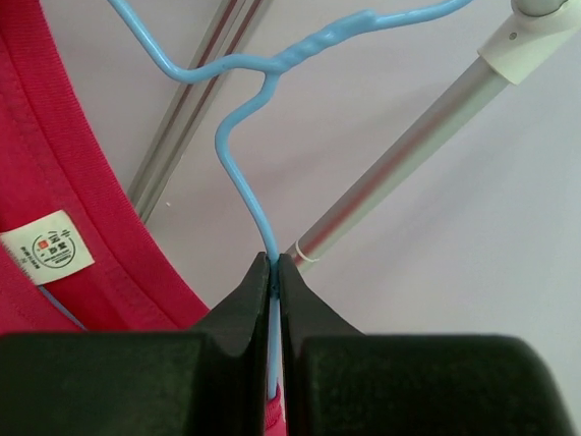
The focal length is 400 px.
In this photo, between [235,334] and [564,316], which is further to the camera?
[564,316]

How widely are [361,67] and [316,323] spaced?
0.303 meters

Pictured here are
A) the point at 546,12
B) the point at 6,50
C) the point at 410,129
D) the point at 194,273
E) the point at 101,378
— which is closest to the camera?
the point at 101,378

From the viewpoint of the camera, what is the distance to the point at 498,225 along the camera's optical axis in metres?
0.296

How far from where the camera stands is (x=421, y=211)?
1.083 ft

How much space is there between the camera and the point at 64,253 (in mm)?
144

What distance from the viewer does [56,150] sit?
0.133 m

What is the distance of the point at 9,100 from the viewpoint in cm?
12.6

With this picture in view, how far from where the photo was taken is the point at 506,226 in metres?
0.293

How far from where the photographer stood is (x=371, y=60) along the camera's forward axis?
0.335 m

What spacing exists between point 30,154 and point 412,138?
0.184 metres

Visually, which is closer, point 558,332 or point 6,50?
point 6,50

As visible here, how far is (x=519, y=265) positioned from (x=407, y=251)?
85 mm

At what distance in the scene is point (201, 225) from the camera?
514mm

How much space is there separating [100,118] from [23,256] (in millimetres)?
321

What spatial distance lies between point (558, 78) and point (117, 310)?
0.964 ft

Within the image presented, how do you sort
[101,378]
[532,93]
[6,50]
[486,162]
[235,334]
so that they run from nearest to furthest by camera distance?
[101,378] → [235,334] → [6,50] → [532,93] → [486,162]

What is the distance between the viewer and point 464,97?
204 mm

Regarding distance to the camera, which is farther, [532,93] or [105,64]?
[105,64]

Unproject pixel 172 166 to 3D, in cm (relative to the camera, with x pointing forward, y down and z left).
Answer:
(52.0, -6.8, 15.6)

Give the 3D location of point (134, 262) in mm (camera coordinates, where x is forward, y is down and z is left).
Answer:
(151, 17, 60)

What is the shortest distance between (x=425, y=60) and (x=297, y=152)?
0.145m

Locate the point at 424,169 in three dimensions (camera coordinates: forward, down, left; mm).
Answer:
(323, -39, -109)
